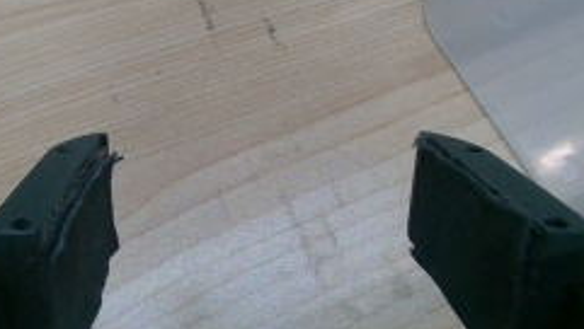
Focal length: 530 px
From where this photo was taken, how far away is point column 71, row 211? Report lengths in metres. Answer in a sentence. The camera is separated from point column 71, row 211 by 0.075 metres.
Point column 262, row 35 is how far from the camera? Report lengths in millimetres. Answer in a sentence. Point column 262, row 35 lies at roughly 197 millimetres from the camera.
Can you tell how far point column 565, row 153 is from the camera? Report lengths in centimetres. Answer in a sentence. Point column 565, row 153 is at a depth of 16.2 centimetres.
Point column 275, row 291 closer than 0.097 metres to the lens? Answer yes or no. no
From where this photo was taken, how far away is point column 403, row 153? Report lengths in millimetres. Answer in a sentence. The z-distance from the camera to point column 403, row 153 is 179 millimetres.
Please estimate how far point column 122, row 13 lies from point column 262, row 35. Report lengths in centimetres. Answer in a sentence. Point column 122, row 13 and point column 262, row 35 sit about 5.7 centimetres from each other.
